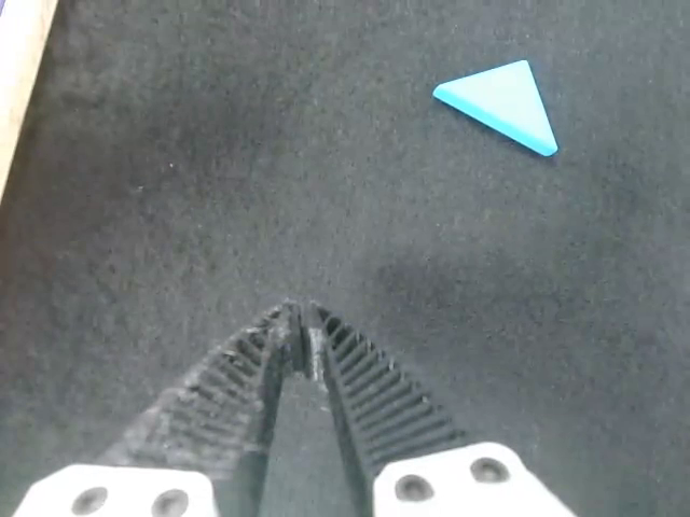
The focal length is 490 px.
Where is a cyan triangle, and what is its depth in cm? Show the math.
Position in the image: (502, 101)
Edge pixels: (491, 127), (527, 61)
Size in the image = sqrt((527 - 491)^2 + (127 - 61)^2) = 75 px
Physical size ≈ 2.6 cm
Distance from the camera = focal length * physical size / size in the image = 490 * 2.6 / 75 = 17.0 cm
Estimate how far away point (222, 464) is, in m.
0.079
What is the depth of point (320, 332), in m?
0.118
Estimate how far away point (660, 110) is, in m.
0.191
